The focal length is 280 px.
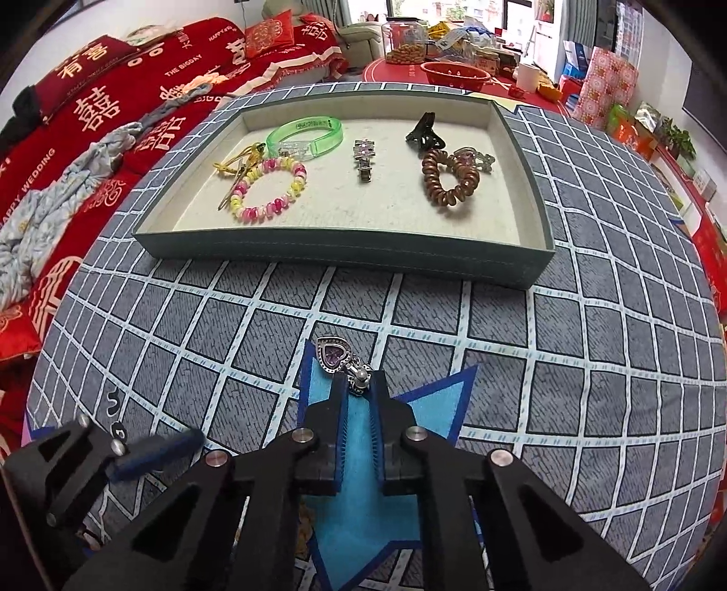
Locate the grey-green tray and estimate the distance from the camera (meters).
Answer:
(345,255), 0.148 meters

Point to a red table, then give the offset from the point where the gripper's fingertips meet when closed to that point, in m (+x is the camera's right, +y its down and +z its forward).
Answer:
(395, 72), offset (0.128, -0.810, 0.528)

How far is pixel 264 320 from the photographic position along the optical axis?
0.503ft

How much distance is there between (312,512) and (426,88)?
18.56 inches

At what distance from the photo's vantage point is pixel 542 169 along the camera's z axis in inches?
7.53

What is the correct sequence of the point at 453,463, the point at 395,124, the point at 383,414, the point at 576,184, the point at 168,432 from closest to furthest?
the point at 453,463 < the point at 383,414 < the point at 168,432 < the point at 576,184 < the point at 395,124

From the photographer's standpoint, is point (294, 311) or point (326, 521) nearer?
point (326, 521)

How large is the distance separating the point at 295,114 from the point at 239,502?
34.2cm

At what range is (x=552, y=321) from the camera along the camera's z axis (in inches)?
5.09

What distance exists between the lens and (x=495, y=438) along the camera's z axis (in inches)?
4.27

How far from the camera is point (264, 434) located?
0.124m

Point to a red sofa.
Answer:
(91,114)

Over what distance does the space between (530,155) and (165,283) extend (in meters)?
0.345

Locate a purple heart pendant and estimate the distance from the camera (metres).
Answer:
[334, 355], 0.135 metres

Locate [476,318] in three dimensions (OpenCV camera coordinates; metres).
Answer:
(0.063, 0.004, 0.136)

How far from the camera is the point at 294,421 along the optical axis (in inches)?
4.95

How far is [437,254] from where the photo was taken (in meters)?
0.132

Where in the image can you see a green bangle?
(304, 134)

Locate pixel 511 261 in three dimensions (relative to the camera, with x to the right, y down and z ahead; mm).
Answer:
(77, -24, 121)

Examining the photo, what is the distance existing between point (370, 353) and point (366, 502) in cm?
7.3

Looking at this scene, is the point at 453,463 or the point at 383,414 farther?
the point at 383,414

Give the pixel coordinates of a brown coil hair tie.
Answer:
(447, 182)

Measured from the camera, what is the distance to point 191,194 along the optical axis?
222 mm
